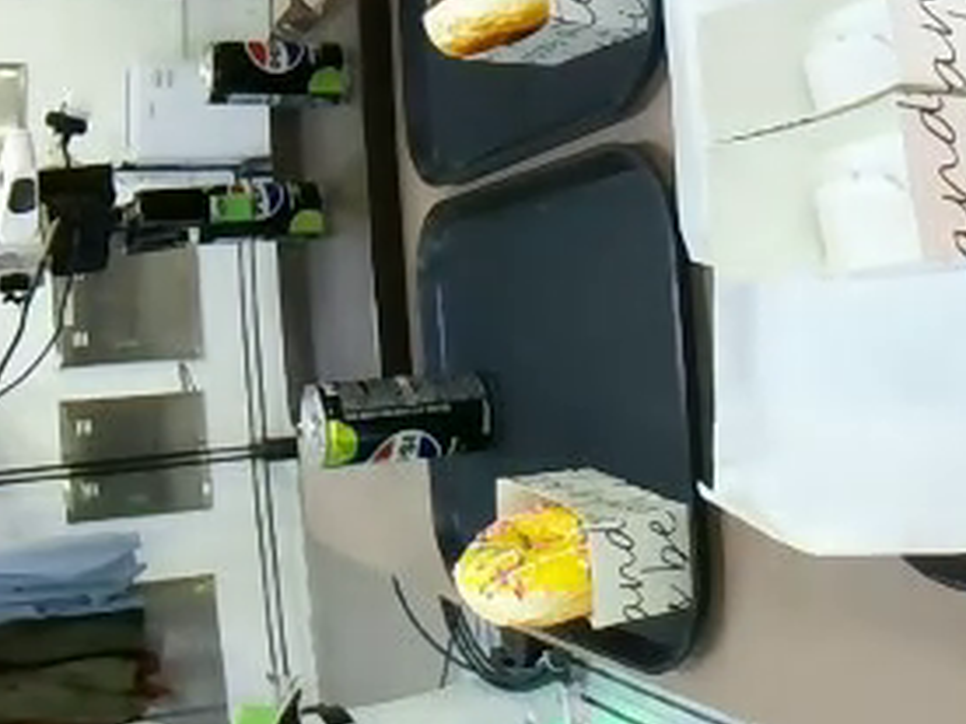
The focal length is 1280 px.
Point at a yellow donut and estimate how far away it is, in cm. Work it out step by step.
Pixel: (523, 575)
Edges: (512, 518), (534, 627)
Apparent span = sqrt((534 - 512)**2 + (627 - 518)**2) = 111 px
Real span ~ 5.3 cm
Distance from the camera = focal length * real span / apparent span = 1280 * 5.3 / 111 = 61.1 cm
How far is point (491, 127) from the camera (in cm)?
71.7
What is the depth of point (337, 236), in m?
0.937
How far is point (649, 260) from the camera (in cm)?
58.3
